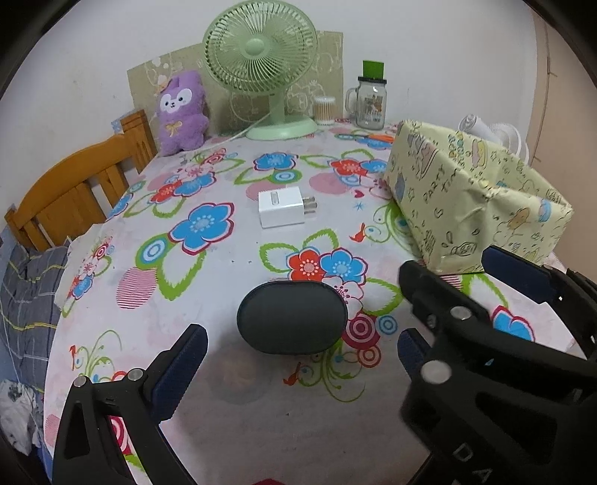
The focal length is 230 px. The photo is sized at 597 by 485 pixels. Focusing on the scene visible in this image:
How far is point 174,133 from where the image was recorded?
1.383ft

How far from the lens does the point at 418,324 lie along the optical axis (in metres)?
0.155

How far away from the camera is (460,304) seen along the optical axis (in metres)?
0.066

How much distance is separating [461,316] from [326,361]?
0.103 metres

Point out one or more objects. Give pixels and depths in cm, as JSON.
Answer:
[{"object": "white charger plug", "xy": [282, 207], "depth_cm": 22.3}, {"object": "dark oval case", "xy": [293, 317], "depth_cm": 14.8}]

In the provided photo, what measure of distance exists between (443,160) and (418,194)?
5.1 cm

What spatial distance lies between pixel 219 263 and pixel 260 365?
10.6 centimetres

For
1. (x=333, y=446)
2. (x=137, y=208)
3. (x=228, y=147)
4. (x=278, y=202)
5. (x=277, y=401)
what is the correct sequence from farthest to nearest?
(x=228, y=147) > (x=137, y=208) > (x=278, y=202) > (x=277, y=401) > (x=333, y=446)

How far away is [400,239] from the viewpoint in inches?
8.59

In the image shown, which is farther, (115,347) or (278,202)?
(278,202)

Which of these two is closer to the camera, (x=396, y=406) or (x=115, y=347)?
(x=396, y=406)

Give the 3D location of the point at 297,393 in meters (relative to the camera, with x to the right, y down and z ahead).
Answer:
(-0.002, 0.085, 0.129)

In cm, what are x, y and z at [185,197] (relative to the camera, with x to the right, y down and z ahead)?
(-17.1, -9.3, 30.1)

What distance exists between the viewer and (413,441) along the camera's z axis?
98mm

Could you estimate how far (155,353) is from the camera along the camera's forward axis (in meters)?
0.146

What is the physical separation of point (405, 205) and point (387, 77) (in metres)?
0.580

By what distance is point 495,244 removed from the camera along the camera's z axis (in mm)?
139

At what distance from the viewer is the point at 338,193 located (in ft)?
0.915
